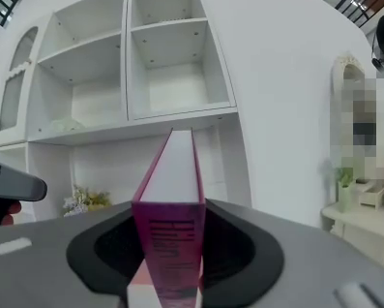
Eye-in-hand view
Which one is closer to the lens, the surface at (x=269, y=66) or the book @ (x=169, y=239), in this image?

book @ (x=169, y=239)

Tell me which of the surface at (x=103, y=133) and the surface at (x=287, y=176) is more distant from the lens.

surface at (x=287, y=176)

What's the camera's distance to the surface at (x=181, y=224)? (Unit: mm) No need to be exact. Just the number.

79

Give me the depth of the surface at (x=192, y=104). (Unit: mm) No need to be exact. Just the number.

586

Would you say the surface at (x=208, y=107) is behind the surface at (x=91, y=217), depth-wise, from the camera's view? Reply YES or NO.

YES

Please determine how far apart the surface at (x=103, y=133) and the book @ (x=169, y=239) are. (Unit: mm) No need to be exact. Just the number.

411

